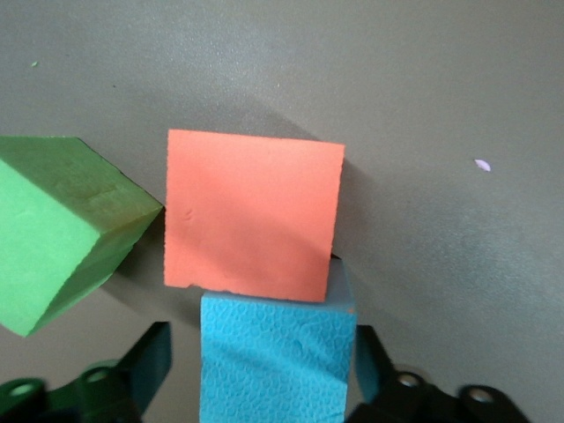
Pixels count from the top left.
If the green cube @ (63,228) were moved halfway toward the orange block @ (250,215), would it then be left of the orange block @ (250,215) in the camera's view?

Yes.

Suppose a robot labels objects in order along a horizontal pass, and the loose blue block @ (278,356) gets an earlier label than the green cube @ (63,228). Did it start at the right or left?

Right.

